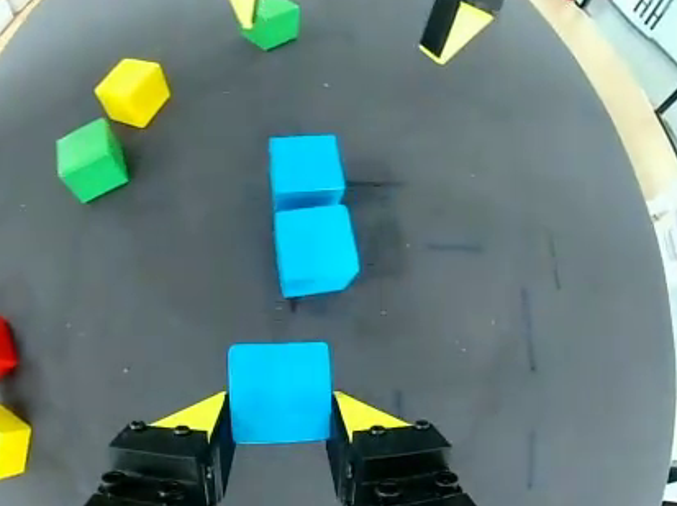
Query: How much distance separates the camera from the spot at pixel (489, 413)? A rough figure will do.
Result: around 15 centimetres
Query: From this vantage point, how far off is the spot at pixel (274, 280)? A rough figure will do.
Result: around 16 centimetres
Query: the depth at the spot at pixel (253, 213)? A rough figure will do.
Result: around 17 centimetres
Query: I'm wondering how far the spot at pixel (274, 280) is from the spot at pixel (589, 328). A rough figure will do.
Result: around 20 centimetres
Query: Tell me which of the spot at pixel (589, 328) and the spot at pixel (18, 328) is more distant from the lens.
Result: the spot at pixel (589, 328)
